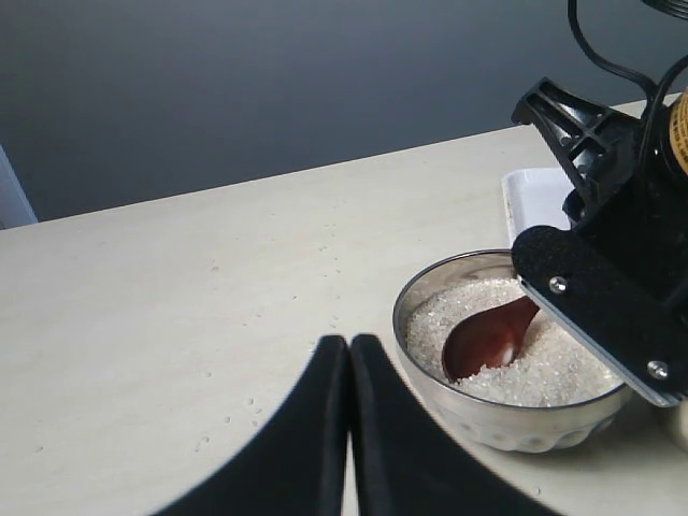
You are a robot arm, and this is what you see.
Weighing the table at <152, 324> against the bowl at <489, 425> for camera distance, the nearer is the bowl.
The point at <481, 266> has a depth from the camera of 0.397 m.
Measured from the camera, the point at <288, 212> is 0.614 m away.
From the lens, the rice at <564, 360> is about 0.339 m away.
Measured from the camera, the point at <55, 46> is 0.829 m away.
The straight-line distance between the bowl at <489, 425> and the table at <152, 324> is 0.308 m.
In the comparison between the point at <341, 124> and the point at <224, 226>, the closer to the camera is the point at <224, 226>.
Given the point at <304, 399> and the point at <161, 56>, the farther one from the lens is the point at <161, 56>.
